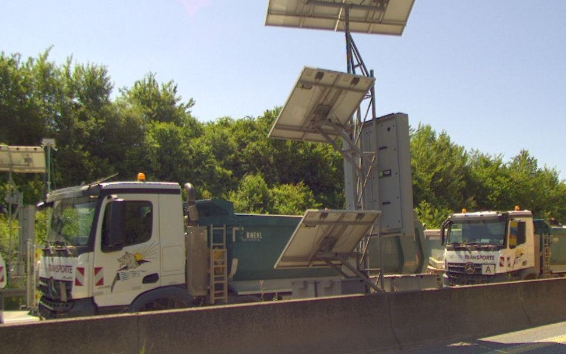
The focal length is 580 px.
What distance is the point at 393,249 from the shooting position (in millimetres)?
13758

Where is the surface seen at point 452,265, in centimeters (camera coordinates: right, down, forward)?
(547, 275, 1855)

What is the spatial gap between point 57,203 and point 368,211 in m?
5.46

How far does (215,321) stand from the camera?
6.24 metres

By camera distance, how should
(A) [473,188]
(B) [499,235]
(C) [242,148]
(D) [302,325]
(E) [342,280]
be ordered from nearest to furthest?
(D) [302,325] < (E) [342,280] < (B) [499,235] < (C) [242,148] < (A) [473,188]

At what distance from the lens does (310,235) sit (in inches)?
370

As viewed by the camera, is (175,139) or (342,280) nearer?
(342,280)

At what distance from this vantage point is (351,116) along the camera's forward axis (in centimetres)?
1032

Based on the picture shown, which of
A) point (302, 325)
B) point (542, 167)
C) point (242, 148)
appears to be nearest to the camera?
point (302, 325)

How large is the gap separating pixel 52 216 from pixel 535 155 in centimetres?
6725

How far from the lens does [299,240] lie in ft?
31.0

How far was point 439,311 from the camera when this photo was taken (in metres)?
9.02

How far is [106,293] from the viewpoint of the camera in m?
9.14

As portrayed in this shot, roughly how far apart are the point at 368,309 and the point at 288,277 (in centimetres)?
396

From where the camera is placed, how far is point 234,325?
6.40 metres

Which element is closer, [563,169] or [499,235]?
[499,235]

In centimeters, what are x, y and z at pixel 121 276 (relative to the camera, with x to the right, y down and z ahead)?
(-265, 157, 933)

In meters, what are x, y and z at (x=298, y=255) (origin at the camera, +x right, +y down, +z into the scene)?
(0.25, 1.28, 9.75)

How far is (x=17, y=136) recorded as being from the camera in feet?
117

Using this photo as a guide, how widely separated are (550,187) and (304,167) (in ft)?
128

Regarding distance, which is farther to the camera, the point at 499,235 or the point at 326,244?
the point at 499,235

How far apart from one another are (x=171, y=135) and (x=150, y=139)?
5.53 feet

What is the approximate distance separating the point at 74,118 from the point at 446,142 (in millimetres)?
41415
